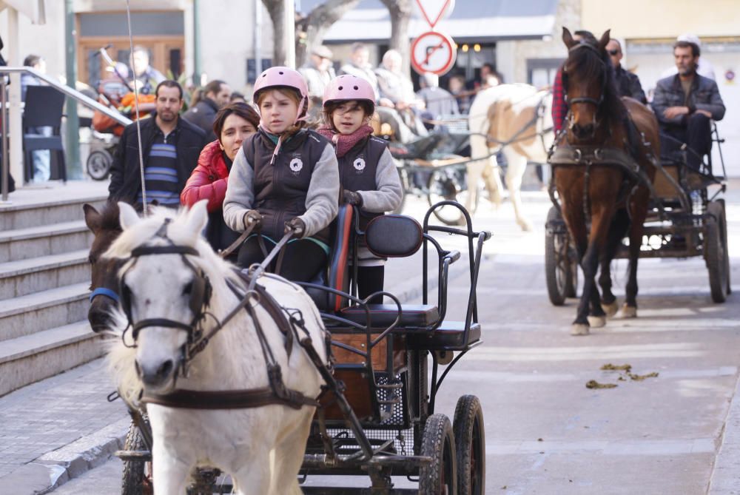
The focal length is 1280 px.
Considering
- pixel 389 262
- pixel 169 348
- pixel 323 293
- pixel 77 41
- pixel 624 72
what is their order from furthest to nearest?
1. pixel 77 41
2. pixel 389 262
3. pixel 624 72
4. pixel 323 293
5. pixel 169 348

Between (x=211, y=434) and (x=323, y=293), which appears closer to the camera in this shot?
(x=211, y=434)

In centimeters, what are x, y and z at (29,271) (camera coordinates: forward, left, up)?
(992, 265, -19)

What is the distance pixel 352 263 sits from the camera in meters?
5.86

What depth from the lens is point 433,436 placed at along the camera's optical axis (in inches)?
204

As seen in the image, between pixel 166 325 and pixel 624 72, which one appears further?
pixel 624 72

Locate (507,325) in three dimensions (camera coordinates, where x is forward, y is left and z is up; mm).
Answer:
(12297, -1324, -749)

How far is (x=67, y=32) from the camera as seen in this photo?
20453 mm

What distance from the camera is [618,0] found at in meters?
33.2

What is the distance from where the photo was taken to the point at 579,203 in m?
11.9

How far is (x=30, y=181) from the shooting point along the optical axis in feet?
49.5

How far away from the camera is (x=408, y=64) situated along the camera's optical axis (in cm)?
3166

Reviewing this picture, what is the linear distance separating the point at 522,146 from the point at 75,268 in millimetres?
11146

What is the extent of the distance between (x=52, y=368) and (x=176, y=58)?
2282 cm

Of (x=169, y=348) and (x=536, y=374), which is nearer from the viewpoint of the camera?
(x=169, y=348)

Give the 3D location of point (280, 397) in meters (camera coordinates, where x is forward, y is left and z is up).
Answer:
(4.29, 0.30, -0.51)

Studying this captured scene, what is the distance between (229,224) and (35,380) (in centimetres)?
418

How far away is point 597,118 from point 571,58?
653 mm

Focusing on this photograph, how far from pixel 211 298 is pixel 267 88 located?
1534 millimetres

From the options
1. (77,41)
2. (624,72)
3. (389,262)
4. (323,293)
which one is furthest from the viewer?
(77,41)

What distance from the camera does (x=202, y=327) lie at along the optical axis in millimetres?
3930

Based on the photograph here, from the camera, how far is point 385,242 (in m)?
5.67

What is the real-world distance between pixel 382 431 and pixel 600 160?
5.98m
